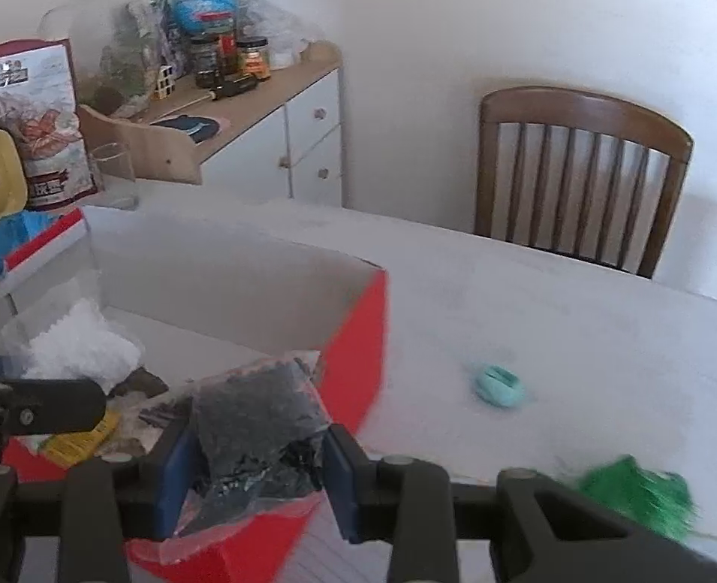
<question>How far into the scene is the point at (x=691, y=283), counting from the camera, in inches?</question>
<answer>47.8 inches.</answer>
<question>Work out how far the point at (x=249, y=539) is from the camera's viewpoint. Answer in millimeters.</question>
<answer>246 millimeters.</answer>
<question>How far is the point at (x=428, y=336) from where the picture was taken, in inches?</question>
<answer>18.9 inches.</answer>
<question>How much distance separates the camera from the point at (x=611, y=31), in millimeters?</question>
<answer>981 millimeters.</answer>
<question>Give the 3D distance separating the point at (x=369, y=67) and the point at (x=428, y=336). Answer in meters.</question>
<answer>0.895 meters.</answer>
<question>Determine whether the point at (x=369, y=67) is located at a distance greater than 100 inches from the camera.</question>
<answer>Nope.</answer>
